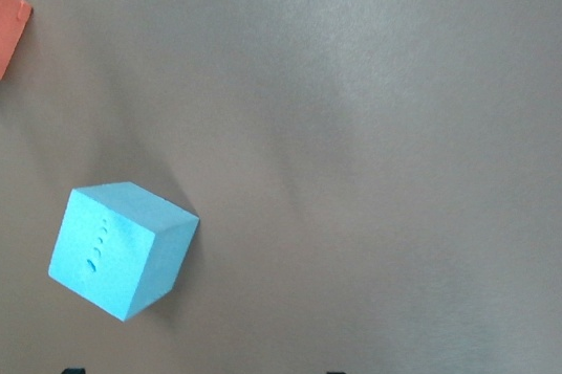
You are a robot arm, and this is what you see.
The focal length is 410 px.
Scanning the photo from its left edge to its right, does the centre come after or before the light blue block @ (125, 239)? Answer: After
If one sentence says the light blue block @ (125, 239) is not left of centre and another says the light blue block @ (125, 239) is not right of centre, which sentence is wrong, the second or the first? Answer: The first
